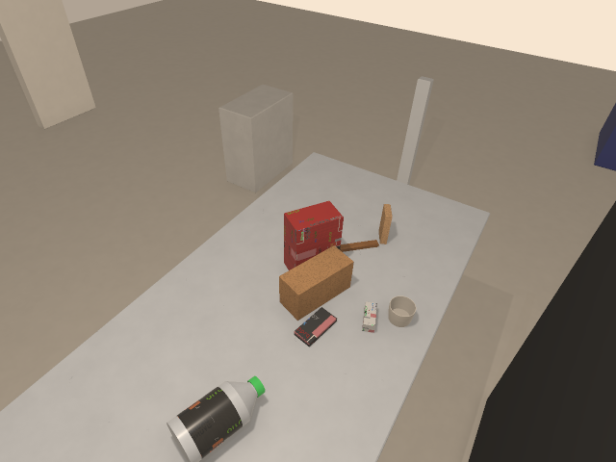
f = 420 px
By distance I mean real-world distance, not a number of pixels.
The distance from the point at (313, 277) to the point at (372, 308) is 128 mm.
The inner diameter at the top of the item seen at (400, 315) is 47 mm.
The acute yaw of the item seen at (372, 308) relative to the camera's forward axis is 9 deg.
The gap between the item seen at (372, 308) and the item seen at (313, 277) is 56 mm.
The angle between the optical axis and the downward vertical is 49 deg.
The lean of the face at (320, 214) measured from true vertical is 90 deg.
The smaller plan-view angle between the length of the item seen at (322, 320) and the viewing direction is 41 deg.
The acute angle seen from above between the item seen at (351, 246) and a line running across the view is 13 deg.
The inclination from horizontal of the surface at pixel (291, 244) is 90 deg.
